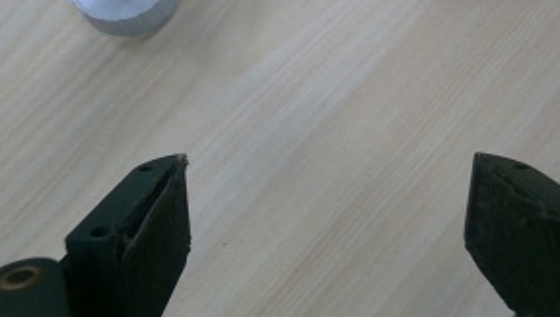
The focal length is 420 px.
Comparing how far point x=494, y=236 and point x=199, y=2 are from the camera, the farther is point x=199, y=2.
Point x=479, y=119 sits 214 mm from the camera.
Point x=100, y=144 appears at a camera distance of 222 mm.
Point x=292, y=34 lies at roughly 229 mm from the camera.
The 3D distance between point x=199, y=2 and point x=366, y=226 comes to 152 mm.
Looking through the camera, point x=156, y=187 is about 85 mm away.
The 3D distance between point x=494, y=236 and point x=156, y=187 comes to 70 mm.
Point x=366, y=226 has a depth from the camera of 206 mm.
